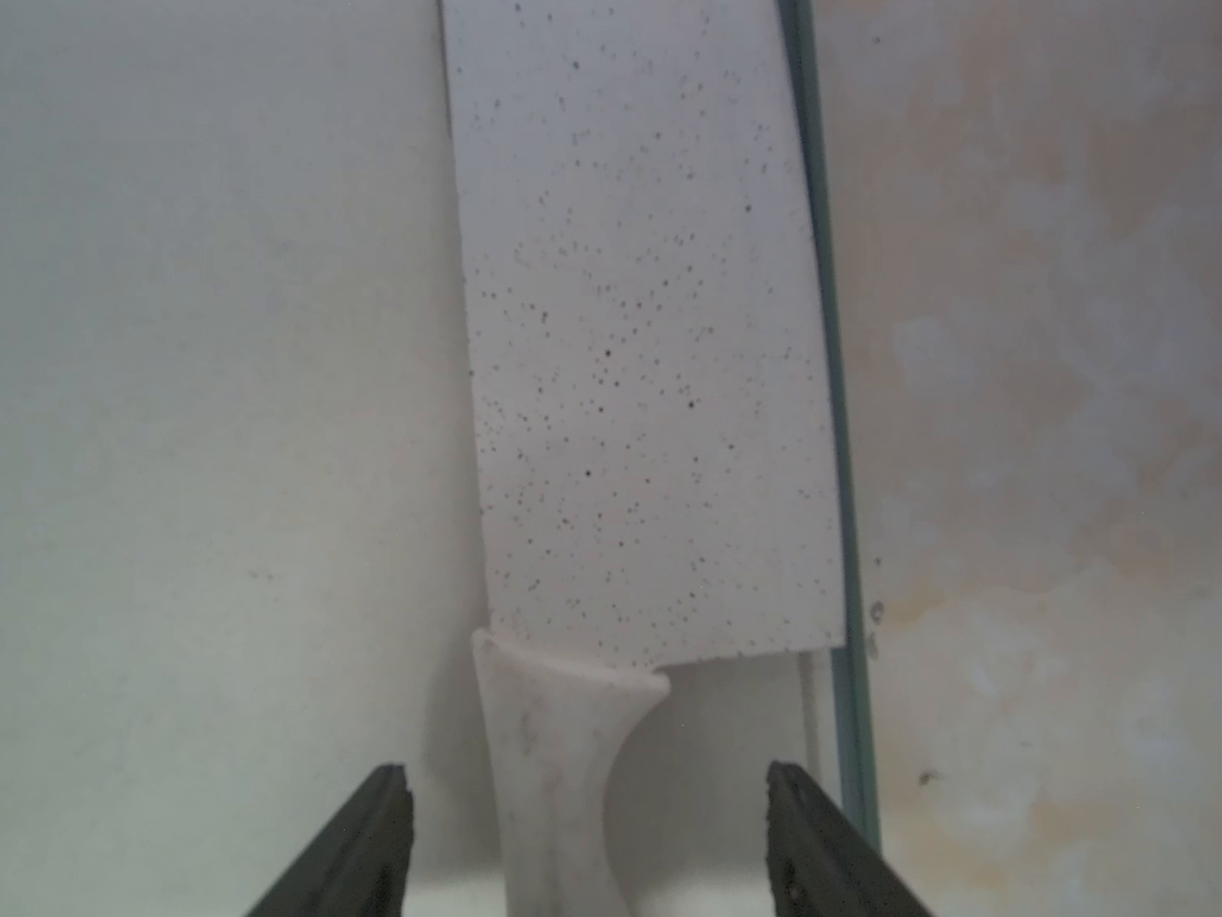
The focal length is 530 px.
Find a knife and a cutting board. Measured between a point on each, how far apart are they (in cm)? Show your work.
Knife: at (633, 337), depth ~ 10.3 cm
Cutting board: at (175, 379), depth ~ 10.5 cm
Offset across the image ~ 9.0 cm
Depth offset = 10.5 - 10.3 = 0.2 cm
Straight-line distance = sqrt(offset across the image**2 + depth offset**2) = sqrt(9.0**2 + 0.2**2) = 9.0 cm
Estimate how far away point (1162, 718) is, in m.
0.112
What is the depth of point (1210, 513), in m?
0.112
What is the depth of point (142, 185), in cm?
10.4
